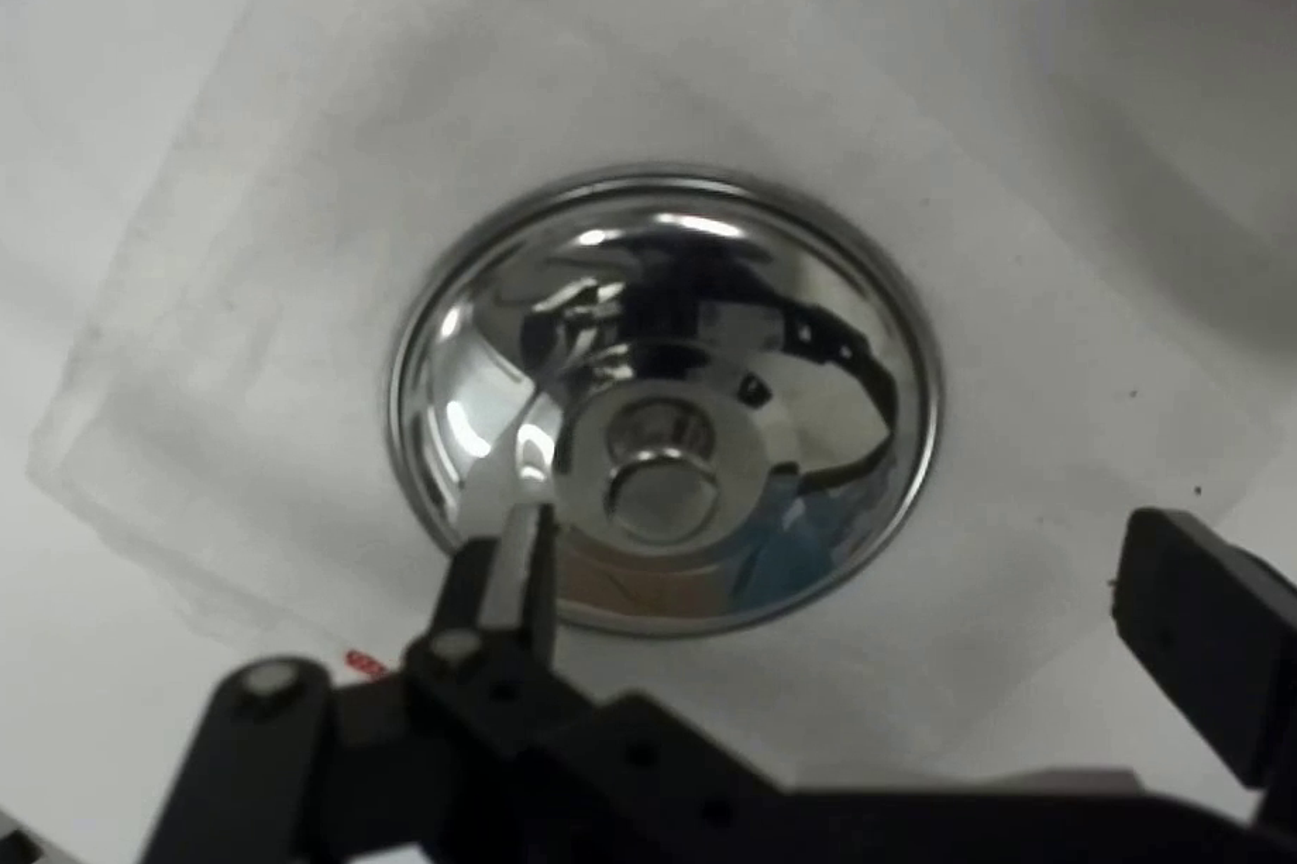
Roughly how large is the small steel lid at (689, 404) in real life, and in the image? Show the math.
True size ≈ 9.2 cm
Endpoints: (386, 404), (939, 404)
Size in pixels = 939 − 386 = 553 px
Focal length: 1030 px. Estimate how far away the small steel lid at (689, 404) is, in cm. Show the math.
Distance = focal length × true size / size in pixels = 1030 × 9.2 / 553 = 17.1 cm
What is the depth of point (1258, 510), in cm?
19.6
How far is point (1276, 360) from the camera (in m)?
0.18
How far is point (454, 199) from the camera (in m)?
0.16
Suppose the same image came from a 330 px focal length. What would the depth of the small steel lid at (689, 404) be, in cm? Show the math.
Distance = focal length × true size / size in pixels = 330 × 9.2 / 553 = 5.5 cm
